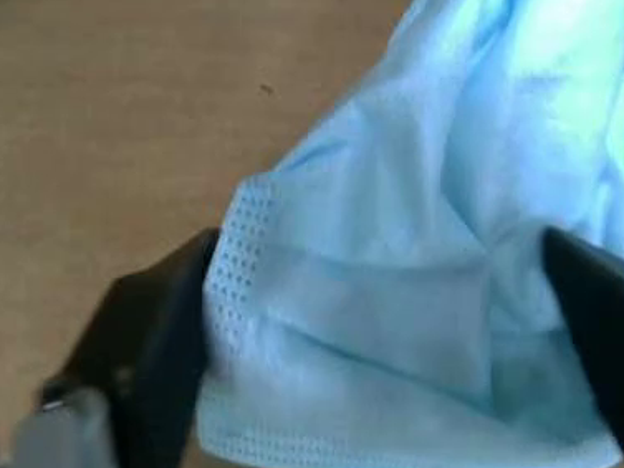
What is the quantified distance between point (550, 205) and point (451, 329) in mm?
32

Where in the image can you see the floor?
(2,103)

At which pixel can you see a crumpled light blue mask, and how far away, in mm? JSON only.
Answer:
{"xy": [467, 270], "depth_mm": 124}

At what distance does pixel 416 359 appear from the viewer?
4.87 inches

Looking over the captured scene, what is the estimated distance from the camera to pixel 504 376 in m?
0.123

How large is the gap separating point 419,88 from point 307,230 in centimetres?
3.6

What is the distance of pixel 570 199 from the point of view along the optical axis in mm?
124

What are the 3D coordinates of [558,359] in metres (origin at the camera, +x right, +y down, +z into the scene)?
(0.057, 0.022, 0.121)

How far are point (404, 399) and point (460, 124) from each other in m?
0.050

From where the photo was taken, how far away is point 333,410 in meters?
0.123

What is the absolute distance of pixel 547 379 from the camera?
121 mm

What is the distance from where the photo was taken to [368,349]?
0.125 metres

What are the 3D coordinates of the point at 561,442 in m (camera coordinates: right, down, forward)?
(0.057, 0.035, 0.118)

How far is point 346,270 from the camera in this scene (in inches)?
5.01

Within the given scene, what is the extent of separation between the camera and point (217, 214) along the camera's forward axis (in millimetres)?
157

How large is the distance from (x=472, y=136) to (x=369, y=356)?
0.148ft
